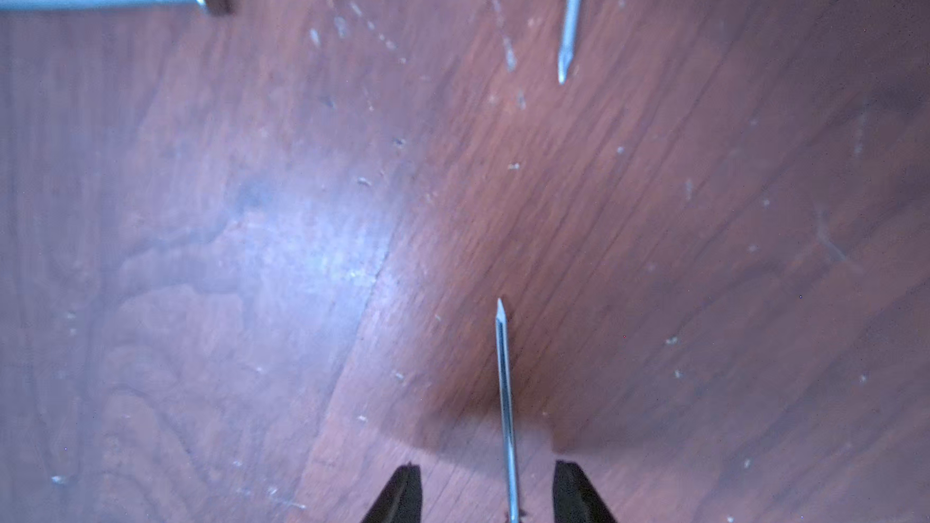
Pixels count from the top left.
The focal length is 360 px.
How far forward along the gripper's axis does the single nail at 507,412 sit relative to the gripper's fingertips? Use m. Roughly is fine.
0.01 m along the approach axis.
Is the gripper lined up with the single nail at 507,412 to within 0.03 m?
Yes.
